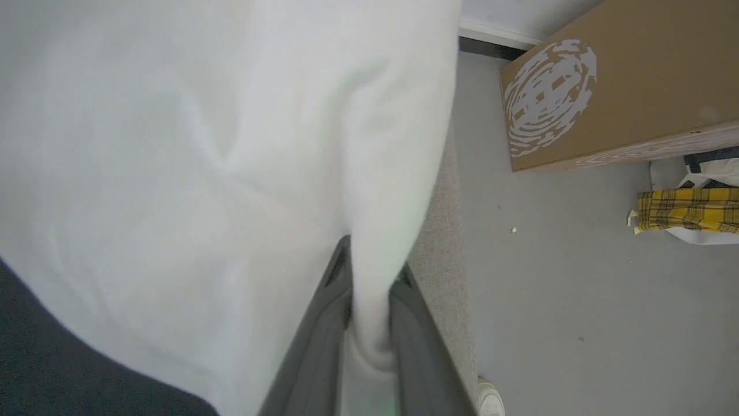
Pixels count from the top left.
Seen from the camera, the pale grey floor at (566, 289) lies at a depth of 66.2cm.
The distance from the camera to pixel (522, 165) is 62.5cm.
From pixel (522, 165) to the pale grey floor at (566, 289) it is 31.5cm.
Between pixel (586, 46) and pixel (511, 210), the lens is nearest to pixel (586, 46).
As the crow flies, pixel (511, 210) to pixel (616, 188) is 37.3cm.
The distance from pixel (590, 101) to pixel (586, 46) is 9.6cm.
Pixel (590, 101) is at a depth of 48.4cm.
